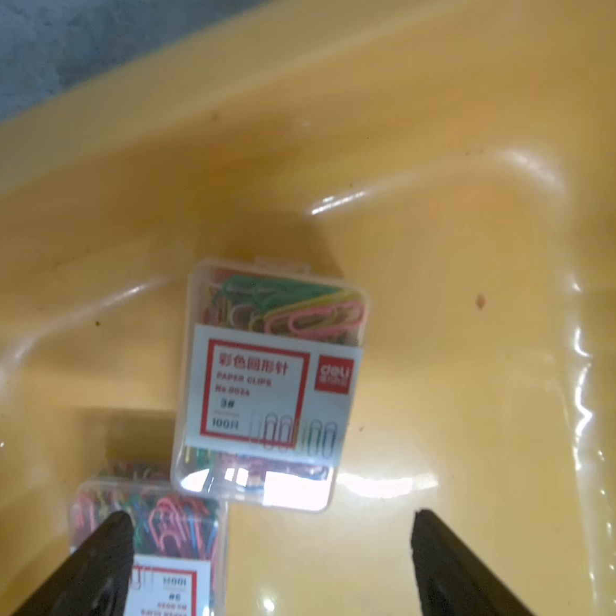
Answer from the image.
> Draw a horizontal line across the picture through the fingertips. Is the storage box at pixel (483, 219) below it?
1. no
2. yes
1. no
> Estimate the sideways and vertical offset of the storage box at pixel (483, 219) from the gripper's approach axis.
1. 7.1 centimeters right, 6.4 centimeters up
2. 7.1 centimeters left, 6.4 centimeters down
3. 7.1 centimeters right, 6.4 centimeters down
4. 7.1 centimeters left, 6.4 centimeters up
1. 7.1 centimeters right, 6.4 centimeters up
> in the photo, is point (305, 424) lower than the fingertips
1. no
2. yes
1. no
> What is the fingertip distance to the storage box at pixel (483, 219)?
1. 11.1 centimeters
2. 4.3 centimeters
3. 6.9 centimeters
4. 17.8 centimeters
1. 11.1 centimeters
